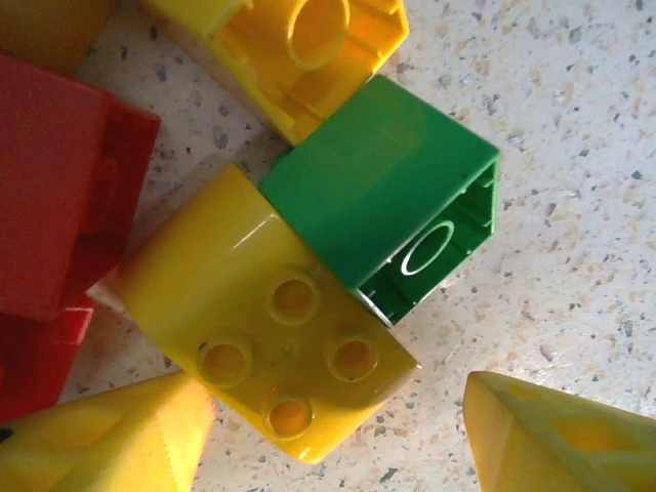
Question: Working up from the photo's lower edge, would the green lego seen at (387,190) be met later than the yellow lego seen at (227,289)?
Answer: Yes.

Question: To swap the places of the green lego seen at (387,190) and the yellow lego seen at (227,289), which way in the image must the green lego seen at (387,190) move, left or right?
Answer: Left.

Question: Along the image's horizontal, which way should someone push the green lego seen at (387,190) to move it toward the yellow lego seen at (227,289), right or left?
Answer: Left.

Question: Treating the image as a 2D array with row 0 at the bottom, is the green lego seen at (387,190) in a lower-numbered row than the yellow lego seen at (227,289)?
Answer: No.

